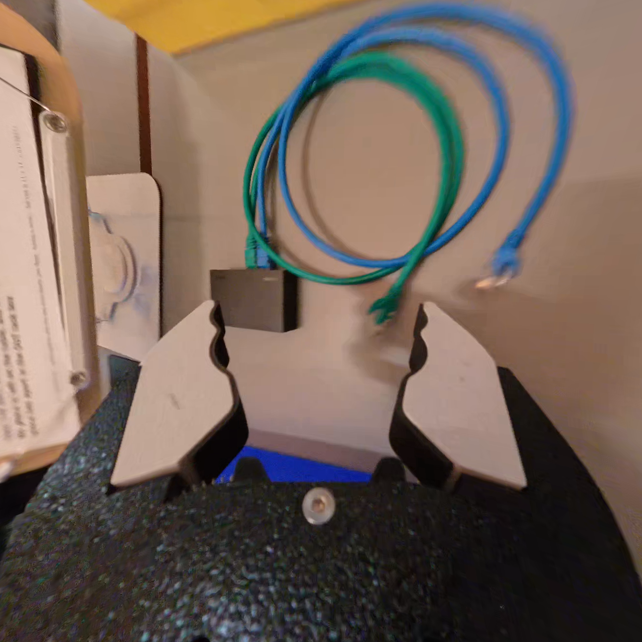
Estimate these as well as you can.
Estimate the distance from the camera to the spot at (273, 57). 22.8 cm
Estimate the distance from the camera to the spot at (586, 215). 15.5 cm
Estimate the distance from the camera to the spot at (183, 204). 29.1 cm
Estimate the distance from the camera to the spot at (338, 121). 21.0 cm
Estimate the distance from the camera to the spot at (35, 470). 133.1 cm
